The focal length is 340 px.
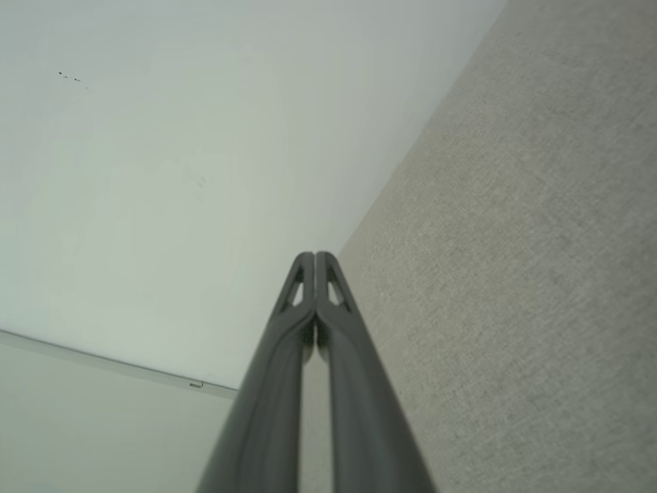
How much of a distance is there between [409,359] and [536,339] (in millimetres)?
99

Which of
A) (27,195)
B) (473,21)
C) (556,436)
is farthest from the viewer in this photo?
(27,195)

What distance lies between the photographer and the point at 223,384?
1.006m

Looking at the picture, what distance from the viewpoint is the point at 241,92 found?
538 millimetres

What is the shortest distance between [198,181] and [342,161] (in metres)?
0.274

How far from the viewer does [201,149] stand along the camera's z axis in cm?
58.9

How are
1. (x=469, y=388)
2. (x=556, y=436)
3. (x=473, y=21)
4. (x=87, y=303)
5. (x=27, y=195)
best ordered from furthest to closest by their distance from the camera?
(x=87, y=303), (x=27, y=195), (x=473, y=21), (x=469, y=388), (x=556, y=436)

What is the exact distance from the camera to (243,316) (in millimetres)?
833

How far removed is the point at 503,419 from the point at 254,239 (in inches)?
23.36

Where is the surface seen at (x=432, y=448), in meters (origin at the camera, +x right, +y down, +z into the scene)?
(0.062, 0.120, 0.202)

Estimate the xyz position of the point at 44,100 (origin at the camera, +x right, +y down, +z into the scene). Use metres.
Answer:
(-0.483, -0.249, 0.529)

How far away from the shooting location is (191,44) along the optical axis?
0.496 m

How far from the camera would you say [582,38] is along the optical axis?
0.679ft

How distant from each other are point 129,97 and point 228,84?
171 mm

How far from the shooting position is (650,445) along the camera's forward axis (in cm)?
11.7

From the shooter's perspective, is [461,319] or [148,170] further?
[148,170]

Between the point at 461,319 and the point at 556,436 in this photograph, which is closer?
the point at 556,436

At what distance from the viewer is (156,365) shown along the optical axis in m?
0.940

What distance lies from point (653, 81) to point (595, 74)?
3.8cm

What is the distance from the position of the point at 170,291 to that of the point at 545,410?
78.9 centimetres

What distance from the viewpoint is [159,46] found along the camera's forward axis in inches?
19.51

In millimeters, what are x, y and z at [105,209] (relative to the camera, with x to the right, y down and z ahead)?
(-453, -76, 650)
